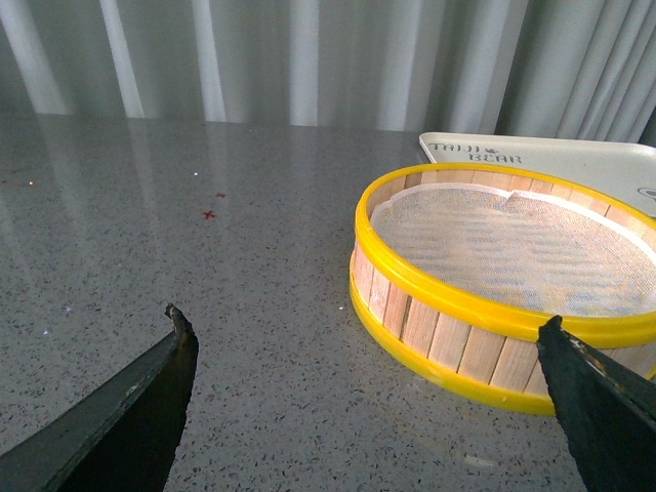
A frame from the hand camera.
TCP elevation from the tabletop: 12.2 centimetres
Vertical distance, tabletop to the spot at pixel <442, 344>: 3.3 centimetres
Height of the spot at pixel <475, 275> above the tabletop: 3.0 centimetres
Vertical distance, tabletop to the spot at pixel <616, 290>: 2.9 centimetres
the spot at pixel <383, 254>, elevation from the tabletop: 6.5 centimetres
